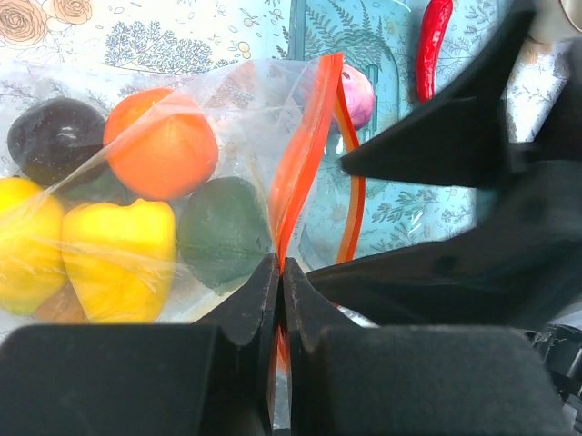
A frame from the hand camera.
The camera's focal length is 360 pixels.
Prompt: the depth at the yellow pepper located at (118, 247) (centimeters)?
Response: 22.2

Prompt: Teleop here, how wide is the dark round fruit located at (57, 135) so I can set the jaws (centimeters)?
Response: 6.1

Prompt: For this image, determine the depth of the dark round fruit located at (57, 135). (Unit: centimeters)
Response: 23.2

